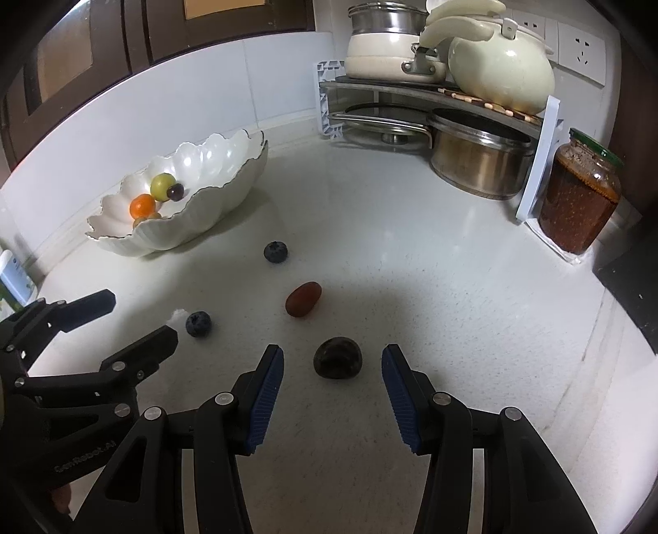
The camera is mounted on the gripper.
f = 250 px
Which of the point at 427,344 and the point at 374,229 is at the front, depth-wise? Answer in a sentence. The closer one is the point at 427,344.
Camera distance of the point at 527,238? Give it in cm. Tell me briefly. Roughly 23.9 cm.
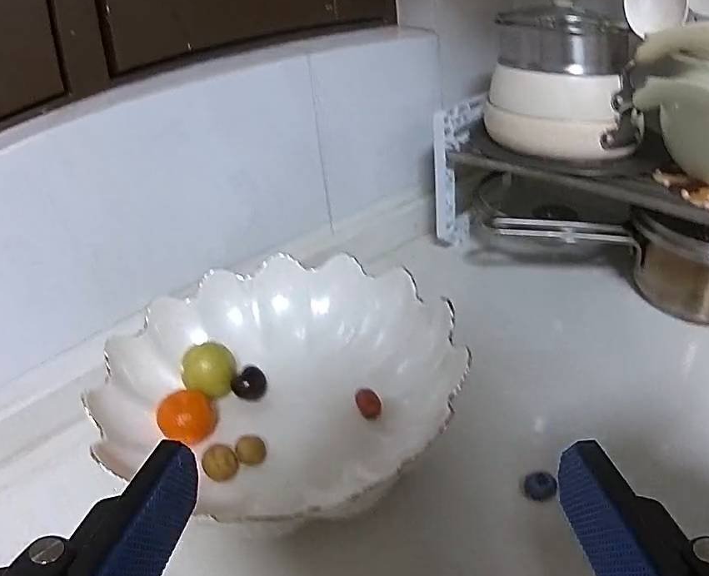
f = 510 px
Which of the point at 17,81 and the point at 544,15 is at the front, depth-wise? Answer in a sentence. The closer one is the point at 17,81.
Camera distance of the point at 441,174? Give it in cm. Tell me briefly. Roughly 54.7 cm.
